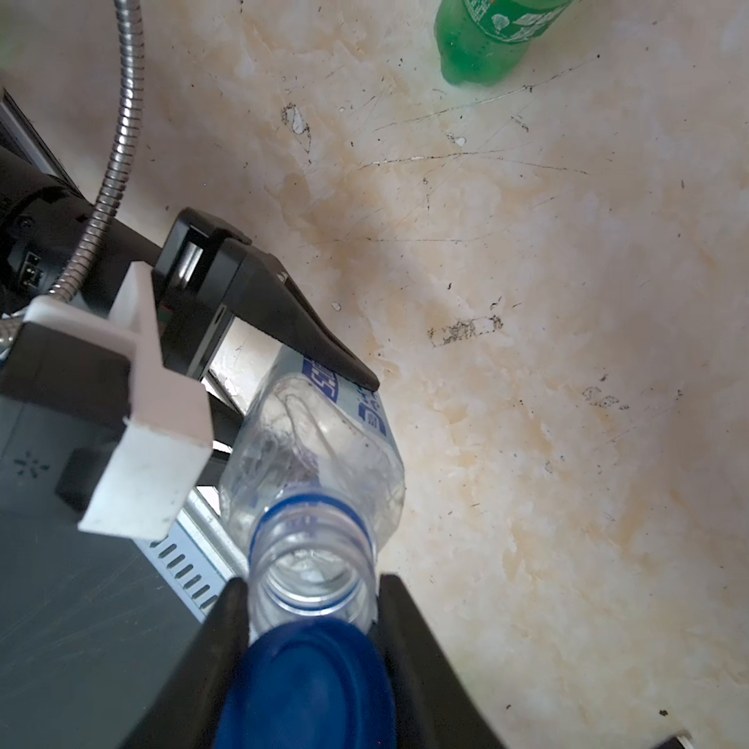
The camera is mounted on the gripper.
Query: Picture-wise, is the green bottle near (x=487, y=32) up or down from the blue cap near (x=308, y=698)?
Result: up
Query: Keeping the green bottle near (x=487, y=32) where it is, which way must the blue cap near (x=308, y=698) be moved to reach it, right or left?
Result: right
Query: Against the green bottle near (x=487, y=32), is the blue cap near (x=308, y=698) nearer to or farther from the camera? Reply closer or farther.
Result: closer
